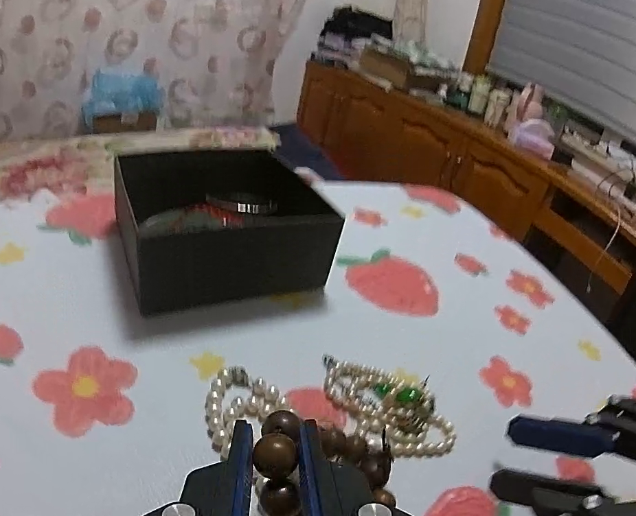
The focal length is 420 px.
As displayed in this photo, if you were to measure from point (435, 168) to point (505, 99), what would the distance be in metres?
0.481

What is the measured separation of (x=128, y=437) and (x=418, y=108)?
1.717 m

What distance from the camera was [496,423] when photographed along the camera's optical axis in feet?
0.747

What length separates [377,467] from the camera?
13.0 centimetres

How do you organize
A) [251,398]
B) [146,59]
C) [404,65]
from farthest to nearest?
[146,59], [404,65], [251,398]

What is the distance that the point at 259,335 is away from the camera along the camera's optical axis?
0.798 feet

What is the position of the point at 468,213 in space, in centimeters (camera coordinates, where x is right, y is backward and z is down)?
(18.7, -50.1, -5.9)

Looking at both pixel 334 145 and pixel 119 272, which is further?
pixel 334 145

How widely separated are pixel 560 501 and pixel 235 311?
209 millimetres

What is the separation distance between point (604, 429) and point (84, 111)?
214.3 cm

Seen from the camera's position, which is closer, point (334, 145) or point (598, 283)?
point (598, 283)

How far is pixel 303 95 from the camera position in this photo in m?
2.334

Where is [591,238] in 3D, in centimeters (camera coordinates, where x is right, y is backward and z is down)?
(86.7, -113.9, -9.8)

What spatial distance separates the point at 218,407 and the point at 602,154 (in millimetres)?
1787

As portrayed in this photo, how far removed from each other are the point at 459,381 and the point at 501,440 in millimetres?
49

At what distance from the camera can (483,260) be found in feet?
1.327

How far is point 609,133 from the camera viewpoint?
55.37 inches

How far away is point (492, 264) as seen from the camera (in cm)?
40.4

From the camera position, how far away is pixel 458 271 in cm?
37.2

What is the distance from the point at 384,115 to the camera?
5.953 ft

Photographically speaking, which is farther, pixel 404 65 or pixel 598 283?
pixel 404 65

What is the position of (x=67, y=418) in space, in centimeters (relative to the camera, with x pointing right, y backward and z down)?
(-11.9, -16.4, 7.3)

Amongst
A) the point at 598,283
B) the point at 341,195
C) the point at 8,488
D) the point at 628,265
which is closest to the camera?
the point at 8,488
